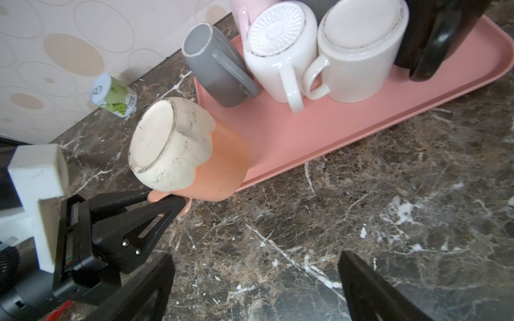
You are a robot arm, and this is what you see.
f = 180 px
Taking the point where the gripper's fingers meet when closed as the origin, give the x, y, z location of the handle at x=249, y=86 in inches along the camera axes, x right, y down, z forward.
(-0.4, -5.9, 6.7)
